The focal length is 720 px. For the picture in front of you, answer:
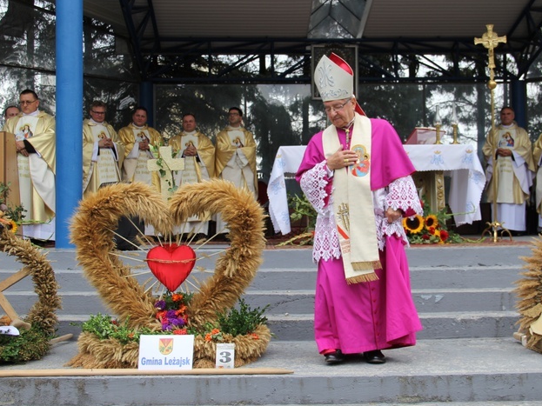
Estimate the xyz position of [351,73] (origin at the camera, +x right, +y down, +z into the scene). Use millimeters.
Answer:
(518, -839, 4665)

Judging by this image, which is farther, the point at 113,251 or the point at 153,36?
the point at 153,36

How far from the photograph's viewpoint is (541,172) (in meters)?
10.7

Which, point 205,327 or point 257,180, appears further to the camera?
point 257,180

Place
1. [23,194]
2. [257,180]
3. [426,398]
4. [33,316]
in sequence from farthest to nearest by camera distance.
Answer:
1. [257,180]
2. [23,194]
3. [33,316]
4. [426,398]

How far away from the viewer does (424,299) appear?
5808mm

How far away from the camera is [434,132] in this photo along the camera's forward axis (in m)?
9.39

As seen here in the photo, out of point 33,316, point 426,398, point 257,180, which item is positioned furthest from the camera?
point 257,180

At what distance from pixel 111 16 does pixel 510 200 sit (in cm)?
716

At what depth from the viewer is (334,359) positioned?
15.0ft

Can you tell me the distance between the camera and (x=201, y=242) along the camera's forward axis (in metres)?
5.24

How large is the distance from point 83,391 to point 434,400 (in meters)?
2.06

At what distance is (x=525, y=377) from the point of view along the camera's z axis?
13.8ft

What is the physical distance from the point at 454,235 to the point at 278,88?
5962 millimetres

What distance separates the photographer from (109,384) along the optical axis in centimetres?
429

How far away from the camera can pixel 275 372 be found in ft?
14.2

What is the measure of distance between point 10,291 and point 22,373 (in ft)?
6.24

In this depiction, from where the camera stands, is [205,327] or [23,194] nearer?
[205,327]

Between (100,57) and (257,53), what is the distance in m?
2.87

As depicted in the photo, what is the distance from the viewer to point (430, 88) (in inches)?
537

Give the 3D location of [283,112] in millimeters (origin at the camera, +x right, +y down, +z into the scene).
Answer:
(228, -1690, 13496)

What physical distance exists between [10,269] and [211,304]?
2661mm

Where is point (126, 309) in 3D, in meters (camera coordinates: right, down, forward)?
(-0.94, 0.70, 4.73)
